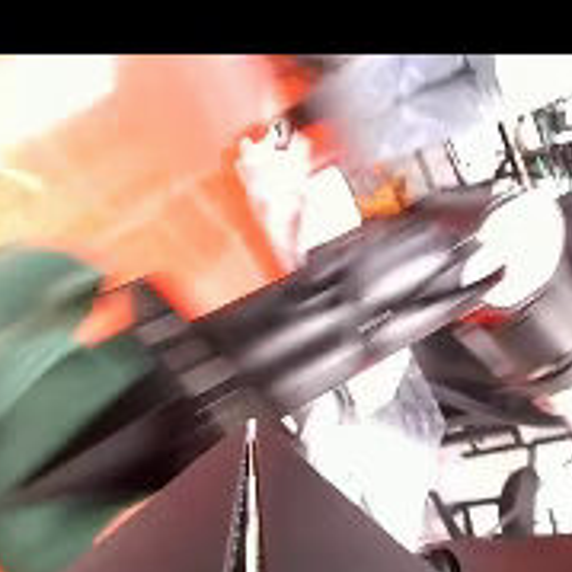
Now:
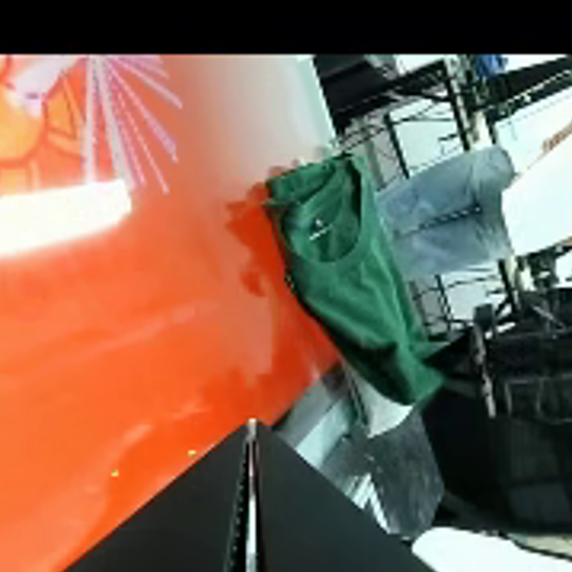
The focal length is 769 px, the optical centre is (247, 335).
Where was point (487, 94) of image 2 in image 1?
out of view
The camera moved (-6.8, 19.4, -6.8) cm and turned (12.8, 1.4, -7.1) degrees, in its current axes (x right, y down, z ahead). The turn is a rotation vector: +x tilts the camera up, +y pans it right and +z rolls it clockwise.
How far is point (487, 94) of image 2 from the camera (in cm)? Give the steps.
In image 1: out of view, so can't triangulate
Depth by eye ≈ 257.9 cm
